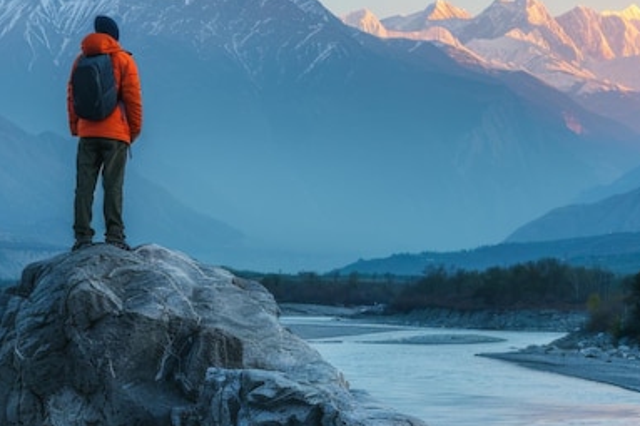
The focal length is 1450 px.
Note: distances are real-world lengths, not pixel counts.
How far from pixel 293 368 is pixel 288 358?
13.6 inches

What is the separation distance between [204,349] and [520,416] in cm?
3199

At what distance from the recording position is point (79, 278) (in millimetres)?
14296

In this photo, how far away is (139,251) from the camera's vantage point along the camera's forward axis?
51.9 feet

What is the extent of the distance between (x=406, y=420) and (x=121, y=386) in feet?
10.7

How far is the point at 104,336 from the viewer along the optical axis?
13.9 metres

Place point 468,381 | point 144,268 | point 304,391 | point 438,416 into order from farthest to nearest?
point 468,381
point 438,416
point 144,268
point 304,391

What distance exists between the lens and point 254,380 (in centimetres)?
1224

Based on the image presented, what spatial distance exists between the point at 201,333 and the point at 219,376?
45.3 inches

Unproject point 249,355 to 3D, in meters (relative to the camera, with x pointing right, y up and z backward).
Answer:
(-0.68, -1.37, -14.08)

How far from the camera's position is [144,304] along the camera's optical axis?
14223mm

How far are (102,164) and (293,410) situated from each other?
5672 mm

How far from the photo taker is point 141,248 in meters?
16.1

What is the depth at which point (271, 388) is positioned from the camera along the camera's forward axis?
1201cm

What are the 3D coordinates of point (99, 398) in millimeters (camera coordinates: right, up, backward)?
(-2070, -1741, -13690)

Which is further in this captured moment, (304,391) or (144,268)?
(144,268)

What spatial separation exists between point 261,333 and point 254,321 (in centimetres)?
25

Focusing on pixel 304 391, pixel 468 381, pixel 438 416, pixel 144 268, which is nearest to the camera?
pixel 304 391

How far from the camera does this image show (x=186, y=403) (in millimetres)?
13597

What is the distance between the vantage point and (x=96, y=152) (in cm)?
1637

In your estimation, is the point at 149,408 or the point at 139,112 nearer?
the point at 149,408

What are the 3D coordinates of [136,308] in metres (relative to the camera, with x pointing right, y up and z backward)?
(-1.78, -0.92, -14.11)
